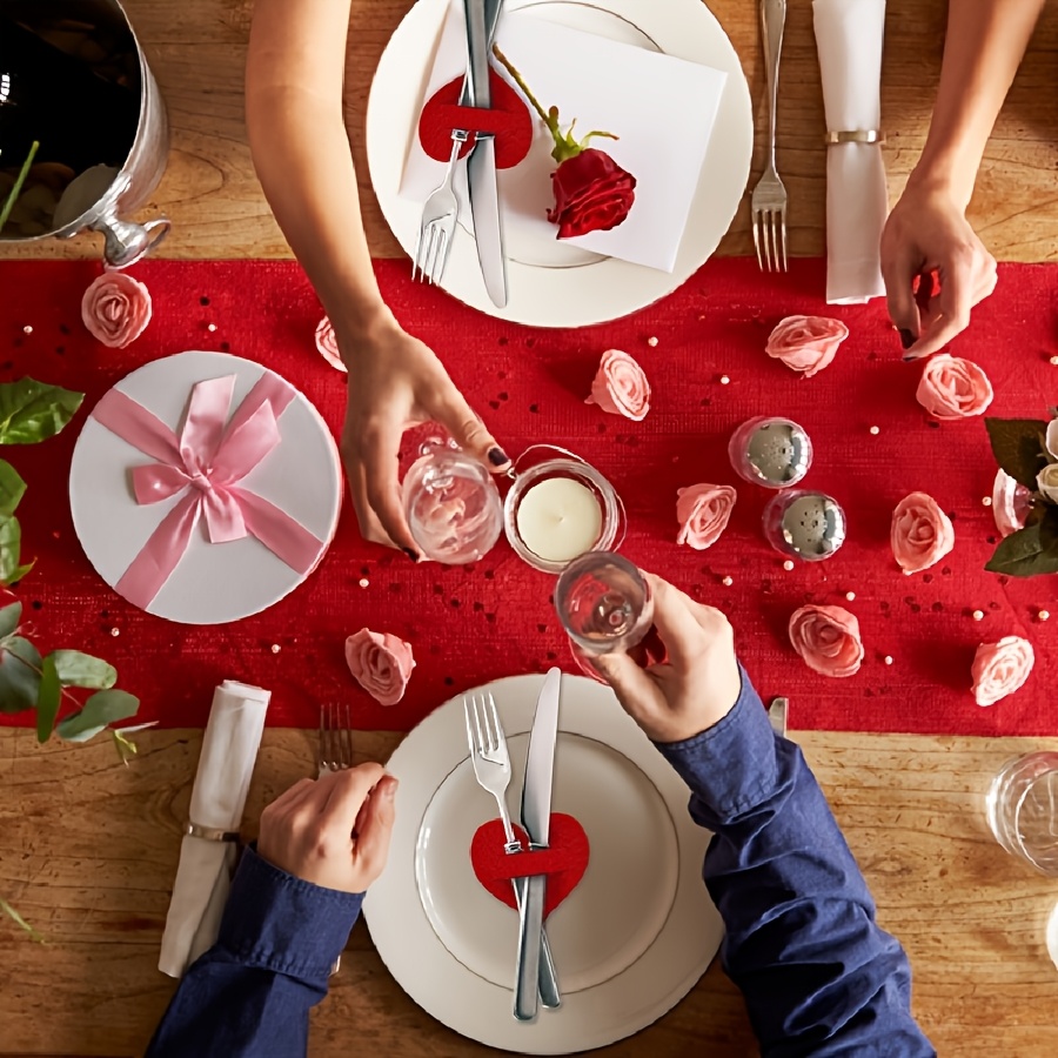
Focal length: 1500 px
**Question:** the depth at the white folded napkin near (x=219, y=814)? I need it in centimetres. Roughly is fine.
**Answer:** The white folded napkin near (x=219, y=814) appears at a camera distance of 102 cm.

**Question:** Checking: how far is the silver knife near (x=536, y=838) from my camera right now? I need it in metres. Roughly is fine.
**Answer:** The silver knife near (x=536, y=838) has a depth from the camera of 1.00 m.

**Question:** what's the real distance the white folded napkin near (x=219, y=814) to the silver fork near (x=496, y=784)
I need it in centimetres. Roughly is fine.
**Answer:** The real-world distance between the white folded napkin near (x=219, y=814) and the silver fork near (x=496, y=784) is approximately 19 cm.

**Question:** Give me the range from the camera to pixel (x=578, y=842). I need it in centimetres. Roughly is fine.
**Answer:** Along the camera's viewing axis, pixel (x=578, y=842) is 101 cm out.

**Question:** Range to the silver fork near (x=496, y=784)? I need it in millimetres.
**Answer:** The silver fork near (x=496, y=784) appears at a camera distance of 997 mm.

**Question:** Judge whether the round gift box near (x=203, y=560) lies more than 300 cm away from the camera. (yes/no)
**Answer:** no

